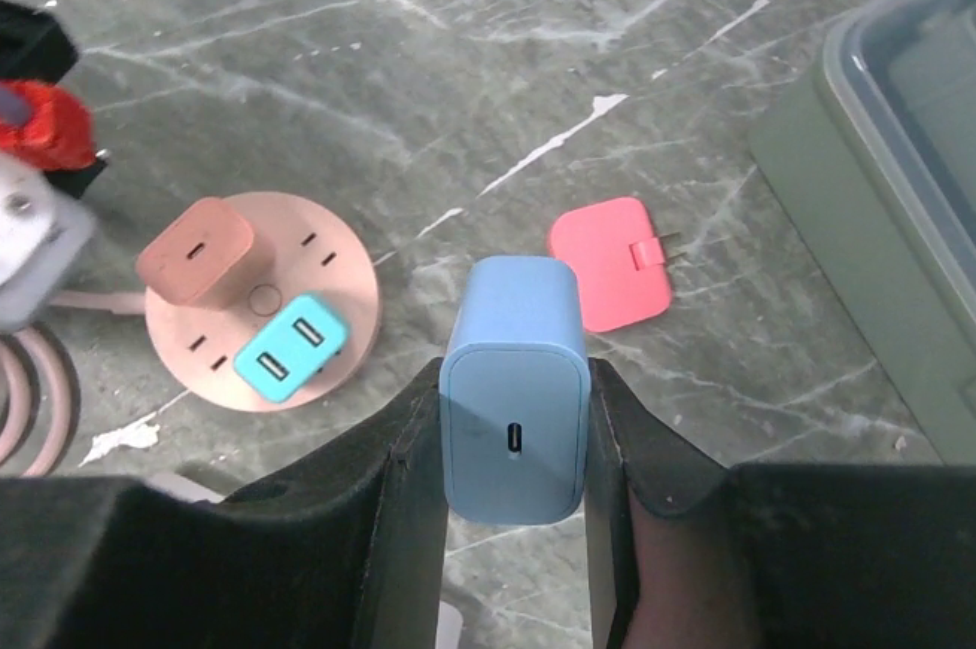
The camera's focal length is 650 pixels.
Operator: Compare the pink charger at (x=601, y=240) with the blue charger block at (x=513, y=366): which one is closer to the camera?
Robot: blue charger block
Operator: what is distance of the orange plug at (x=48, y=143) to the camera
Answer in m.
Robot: 0.17
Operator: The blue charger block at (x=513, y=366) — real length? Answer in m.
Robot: 0.06
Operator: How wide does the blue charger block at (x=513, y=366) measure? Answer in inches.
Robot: 1
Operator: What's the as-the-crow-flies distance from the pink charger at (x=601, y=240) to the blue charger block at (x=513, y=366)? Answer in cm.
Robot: 23
